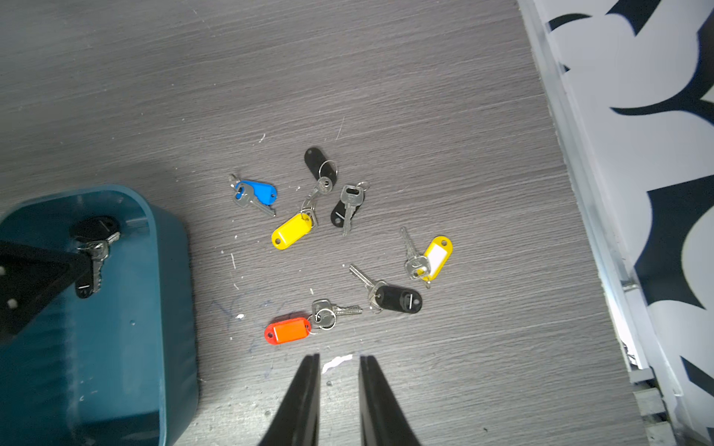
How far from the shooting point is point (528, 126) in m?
0.285

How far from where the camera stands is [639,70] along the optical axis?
0.936 ft

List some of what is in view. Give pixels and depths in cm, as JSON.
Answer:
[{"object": "yellow tag", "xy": [291, 230], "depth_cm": 27.3}, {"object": "blue tag", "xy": [256, 191], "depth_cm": 28.7}, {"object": "bench", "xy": [463, 116], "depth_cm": 29.0}]

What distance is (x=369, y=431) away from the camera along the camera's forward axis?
68 mm

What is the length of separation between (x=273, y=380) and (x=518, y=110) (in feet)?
1.280

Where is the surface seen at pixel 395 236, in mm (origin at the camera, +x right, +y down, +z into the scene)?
(53, 13, 274)

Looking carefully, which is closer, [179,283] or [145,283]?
[179,283]

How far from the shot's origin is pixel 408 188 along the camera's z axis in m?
0.281

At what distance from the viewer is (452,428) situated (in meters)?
0.246

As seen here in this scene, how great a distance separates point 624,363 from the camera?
0.246 m

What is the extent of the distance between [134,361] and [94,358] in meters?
0.041

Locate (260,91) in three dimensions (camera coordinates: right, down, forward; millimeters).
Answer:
(-107, -152, 309)

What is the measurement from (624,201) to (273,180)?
38.8cm

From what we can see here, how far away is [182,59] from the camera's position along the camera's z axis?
323 mm

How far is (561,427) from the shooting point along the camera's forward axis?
0.791 ft

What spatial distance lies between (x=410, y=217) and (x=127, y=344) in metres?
0.335

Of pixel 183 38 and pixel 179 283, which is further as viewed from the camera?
pixel 183 38

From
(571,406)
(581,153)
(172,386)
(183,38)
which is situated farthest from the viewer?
(183,38)
